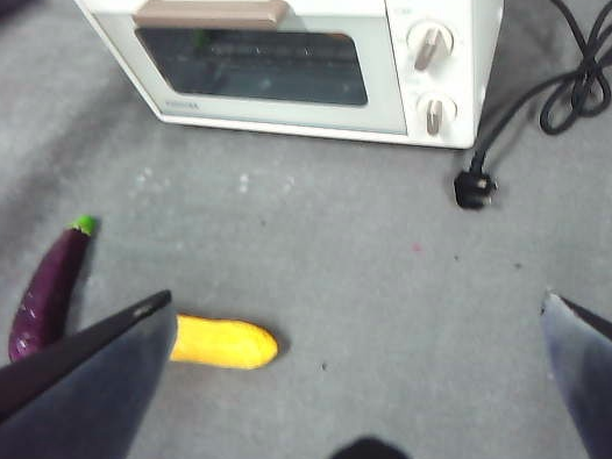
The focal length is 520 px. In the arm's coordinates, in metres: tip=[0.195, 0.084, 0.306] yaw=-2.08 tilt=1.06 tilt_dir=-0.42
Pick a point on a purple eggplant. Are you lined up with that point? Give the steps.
Purple eggplant: pixel (40, 321)
Where the gripper would land if lowered vertically: below the picture
Offset right in the picture ≈ -0.320 m
Offset up in the picture ≈ 0.143 m
Picture right, in the arm's axes = (cos(yaw), sin(yaw)) = (cos(-2.08), sin(-2.08)) = (-0.487, -0.873)
Picture up, in the arm's axes = (-sin(yaw), cos(yaw)) = (0.873, -0.487)
Move = offset right × picture right + offset up × picture up = -0.320 × (-0.487, -0.873) + 0.143 × (0.873, -0.487) = (0.281, 0.210) m
Target = tip + move = (0.195, 0.084) + (0.281, 0.210) = (0.476, 0.294) m
Distance to move = √(0.281² + 0.210²) = 0.351 m
Lined up (within 0.02 m)? 0.351 ≥ 0.02, so no
